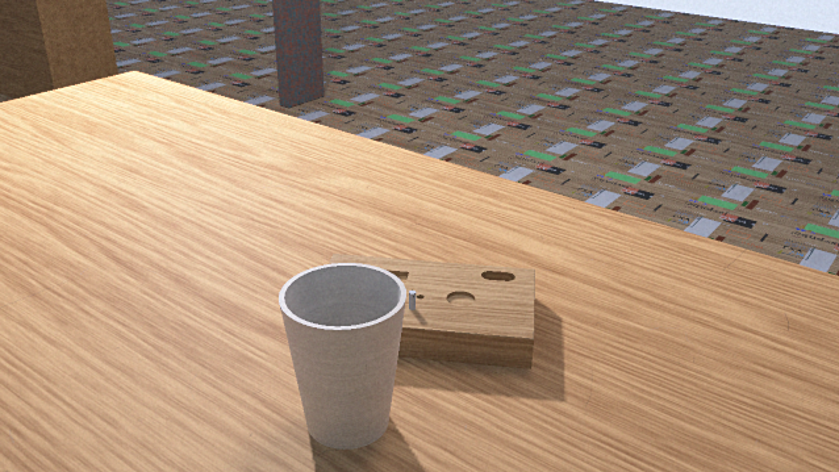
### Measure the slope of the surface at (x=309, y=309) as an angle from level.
About 83°.

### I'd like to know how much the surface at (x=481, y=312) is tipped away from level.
About 0°.

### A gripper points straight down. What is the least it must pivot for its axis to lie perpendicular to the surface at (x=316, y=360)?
About 83°.

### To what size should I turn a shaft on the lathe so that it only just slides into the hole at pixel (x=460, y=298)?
About 0.8 inches.

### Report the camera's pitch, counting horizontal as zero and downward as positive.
About 27°.

